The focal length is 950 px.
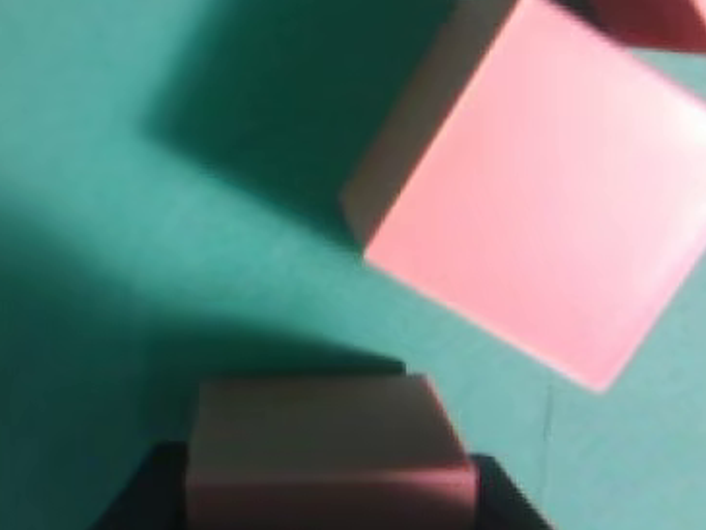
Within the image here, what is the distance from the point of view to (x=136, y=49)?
11.4cm

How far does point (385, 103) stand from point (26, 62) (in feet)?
0.144

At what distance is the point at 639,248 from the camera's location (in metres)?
0.096

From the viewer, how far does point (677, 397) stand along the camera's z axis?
0.134 metres

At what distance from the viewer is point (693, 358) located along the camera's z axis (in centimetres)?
13.3

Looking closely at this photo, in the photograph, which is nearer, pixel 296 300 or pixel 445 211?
pixel 445 211

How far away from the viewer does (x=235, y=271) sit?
122mm

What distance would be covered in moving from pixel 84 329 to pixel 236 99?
0.036 m

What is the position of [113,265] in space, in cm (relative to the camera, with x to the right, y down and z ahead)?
(-3.1, 0.0, 12.0)

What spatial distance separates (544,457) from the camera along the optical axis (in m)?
0.135

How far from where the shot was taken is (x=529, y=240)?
9.5cm

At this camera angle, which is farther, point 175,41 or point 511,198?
point 175,41

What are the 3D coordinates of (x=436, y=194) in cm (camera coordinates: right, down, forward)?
(0.8, -0.7, 9.2)

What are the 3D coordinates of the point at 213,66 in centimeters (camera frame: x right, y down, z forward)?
(-1.7, -2.4, 11.5)

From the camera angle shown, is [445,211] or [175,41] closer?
[445,211]

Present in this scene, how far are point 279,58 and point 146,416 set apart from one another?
0.050 metres

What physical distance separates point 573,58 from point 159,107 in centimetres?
5.1

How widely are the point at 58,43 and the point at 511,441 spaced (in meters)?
0.079

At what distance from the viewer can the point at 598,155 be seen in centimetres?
9.3

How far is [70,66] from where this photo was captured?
113 mm

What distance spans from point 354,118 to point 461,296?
0.034 meters
